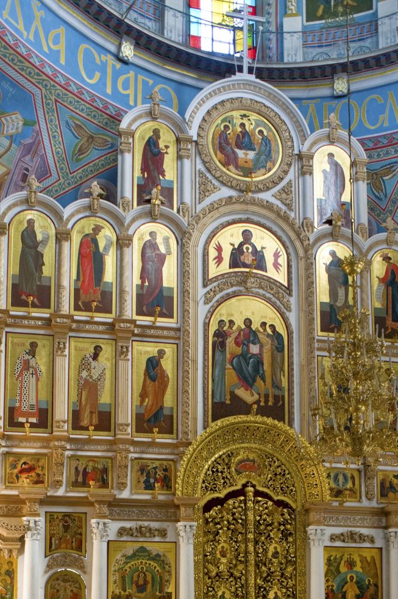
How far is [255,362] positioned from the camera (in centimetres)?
1977

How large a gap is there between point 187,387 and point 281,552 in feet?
10.8

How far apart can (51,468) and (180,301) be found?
3.77 m

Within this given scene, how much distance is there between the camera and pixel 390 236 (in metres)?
20.8

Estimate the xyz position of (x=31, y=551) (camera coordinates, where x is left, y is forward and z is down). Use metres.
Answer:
(2.66, 17.63, 4.00)

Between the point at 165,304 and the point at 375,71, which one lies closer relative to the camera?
the point at 165,304

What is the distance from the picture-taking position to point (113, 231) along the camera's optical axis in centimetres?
1973

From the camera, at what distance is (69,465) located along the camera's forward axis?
1845 cm

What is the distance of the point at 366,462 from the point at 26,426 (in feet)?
20.0

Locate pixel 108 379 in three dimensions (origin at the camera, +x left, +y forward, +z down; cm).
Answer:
(156, 1907, 138)

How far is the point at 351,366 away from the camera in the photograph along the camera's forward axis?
47.3 ft

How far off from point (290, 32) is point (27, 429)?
438 inches

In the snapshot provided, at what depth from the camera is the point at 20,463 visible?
59.6 ft

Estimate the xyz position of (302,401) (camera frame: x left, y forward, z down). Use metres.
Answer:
(-1.83, 19.73, 1.82)

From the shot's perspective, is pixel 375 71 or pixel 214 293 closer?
pixel 214 293

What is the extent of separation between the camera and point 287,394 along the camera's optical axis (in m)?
19.8

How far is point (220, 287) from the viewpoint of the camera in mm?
19976

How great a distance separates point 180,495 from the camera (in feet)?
60.8

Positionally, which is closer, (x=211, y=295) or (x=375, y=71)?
(x=211, y=295)

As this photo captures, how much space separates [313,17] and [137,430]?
10703 mm

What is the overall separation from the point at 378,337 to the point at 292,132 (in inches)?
163
